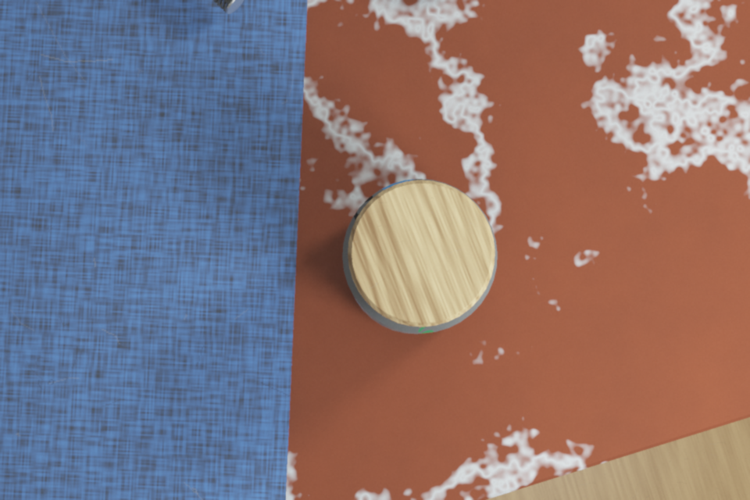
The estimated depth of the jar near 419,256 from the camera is 0.55 m.
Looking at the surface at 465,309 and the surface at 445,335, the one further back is the surface at 445,335.
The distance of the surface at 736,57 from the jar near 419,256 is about 0.25 m.
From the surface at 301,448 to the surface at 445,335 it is 0.11 m.
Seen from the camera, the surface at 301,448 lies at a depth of 0.64 m.
